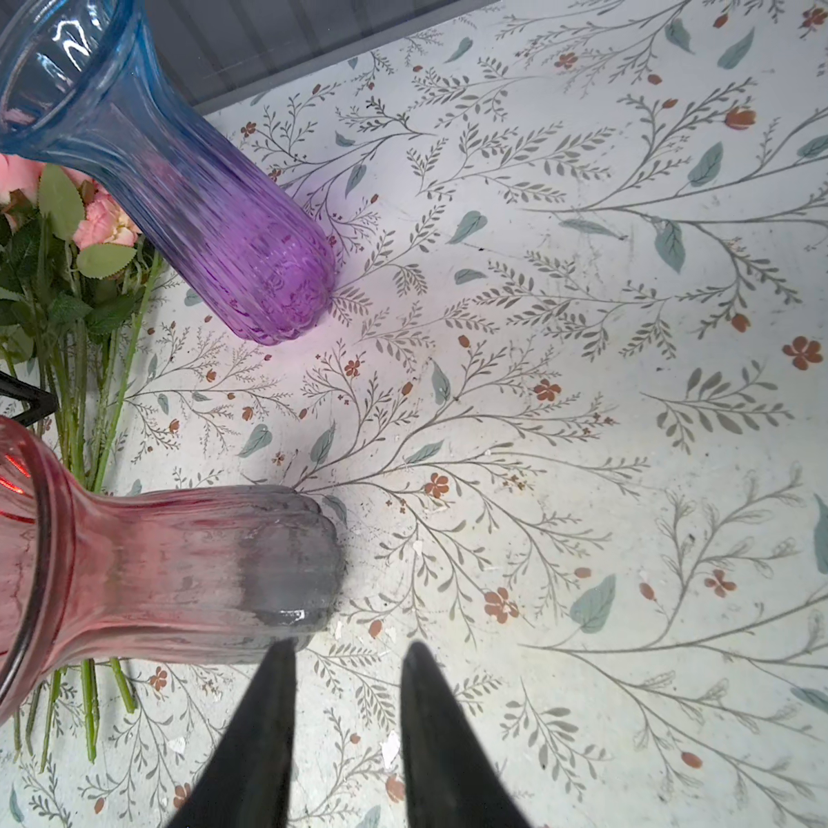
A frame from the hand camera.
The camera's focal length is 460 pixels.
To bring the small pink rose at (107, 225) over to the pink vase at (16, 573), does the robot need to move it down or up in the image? down
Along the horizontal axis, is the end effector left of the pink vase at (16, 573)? no
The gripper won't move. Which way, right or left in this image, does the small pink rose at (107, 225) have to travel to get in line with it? right
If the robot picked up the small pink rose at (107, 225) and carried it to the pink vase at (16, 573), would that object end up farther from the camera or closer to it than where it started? closer
